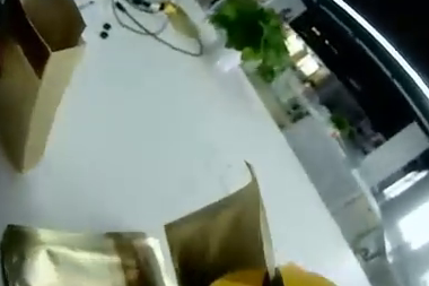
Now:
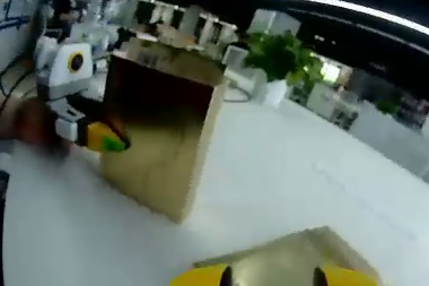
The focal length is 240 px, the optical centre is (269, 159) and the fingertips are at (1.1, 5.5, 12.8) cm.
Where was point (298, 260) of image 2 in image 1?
[98, 264]
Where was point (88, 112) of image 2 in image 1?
out of view
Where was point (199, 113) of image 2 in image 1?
[38, 72]
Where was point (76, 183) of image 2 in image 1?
out of view
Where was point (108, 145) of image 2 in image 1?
out of view
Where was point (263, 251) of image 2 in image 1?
[63, 246]
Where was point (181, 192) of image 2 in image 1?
[22, 147]
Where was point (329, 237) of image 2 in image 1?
[141, 250]
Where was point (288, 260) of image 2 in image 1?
[87, 260]
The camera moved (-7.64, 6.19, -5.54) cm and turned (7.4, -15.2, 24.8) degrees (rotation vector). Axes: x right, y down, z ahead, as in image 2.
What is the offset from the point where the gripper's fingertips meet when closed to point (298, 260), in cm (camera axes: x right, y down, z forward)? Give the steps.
In image 1: (98, 264)
Lens distortion: too large to triangulate
Depth ≈ 20.6 cm
Right of the camera ≈ 2.7 cm
Down from the camera ≈ 9.3 cm
From the fingertips = (right, down, depth) − fingertips = (2.7, 9.3, 20.6) − (1.1, 5.5, 12.8) = (1.6, 3.8, 7.8) cm
Between the fingers? no
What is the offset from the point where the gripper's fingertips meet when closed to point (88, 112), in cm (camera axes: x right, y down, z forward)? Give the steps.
In image 1: out of view, so can't triangulate
Depth ≈ 21.6 cm
Right of the camera ≈ -21.0 cm
Down from the camera ≈ -5.5 cm
From the fingertips = (right, down, depth) − fingertips = (-21.0, -5.5, 21.6) − (1.1, 5.5, 12.8) = (-22.1, -11.0, 8.8) cm
Between the fingers? no
